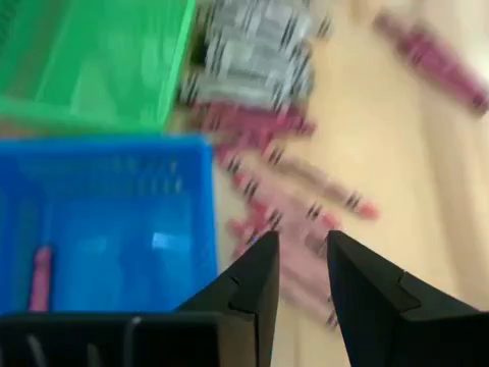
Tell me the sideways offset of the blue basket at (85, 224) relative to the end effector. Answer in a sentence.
To line the gripper up with the blue basket at (85, 224), it needs to move 0.123 m left.
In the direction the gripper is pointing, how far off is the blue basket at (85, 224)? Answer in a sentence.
The forward offset of the blue basket at (85, 224) from the gripper's fingertips along the tool axis is 0.079 m.
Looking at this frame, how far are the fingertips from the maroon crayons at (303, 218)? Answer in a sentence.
The distance from the fingertips to the maroon crayons at (303, 218) is 0.108 m.
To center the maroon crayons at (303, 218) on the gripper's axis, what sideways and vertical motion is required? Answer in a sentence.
To line the gripper up with the maroon crayons at (303, 218) in its own frame, it should move 0.008 m right and 0.040 m down.
